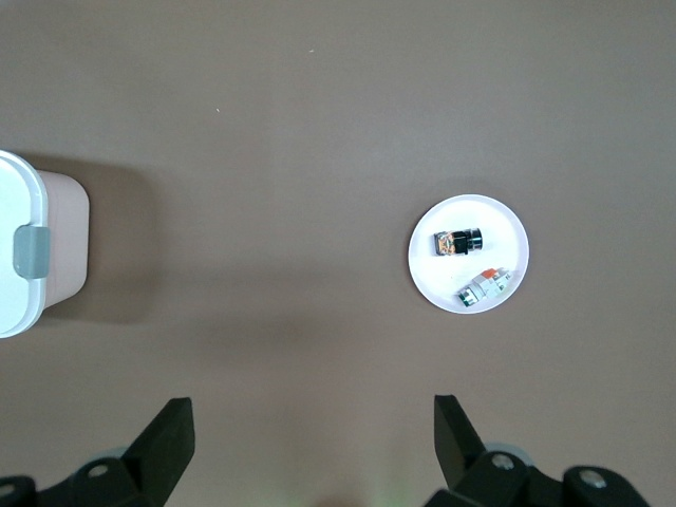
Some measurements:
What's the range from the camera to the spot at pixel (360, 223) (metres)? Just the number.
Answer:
0.64
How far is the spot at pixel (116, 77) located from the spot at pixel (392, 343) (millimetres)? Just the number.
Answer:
598
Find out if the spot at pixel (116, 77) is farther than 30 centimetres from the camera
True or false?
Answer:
true
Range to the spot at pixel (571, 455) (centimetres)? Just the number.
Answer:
68
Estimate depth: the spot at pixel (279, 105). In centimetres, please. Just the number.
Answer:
62
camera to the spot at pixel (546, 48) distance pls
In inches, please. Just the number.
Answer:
24
